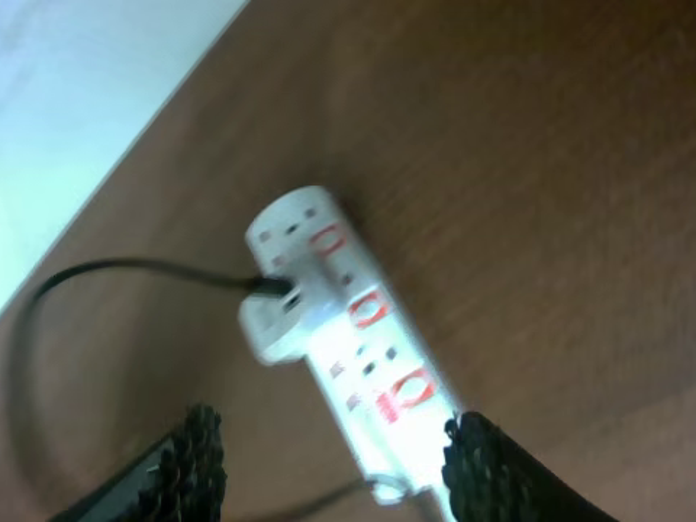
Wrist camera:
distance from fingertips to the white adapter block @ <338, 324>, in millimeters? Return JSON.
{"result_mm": 198}
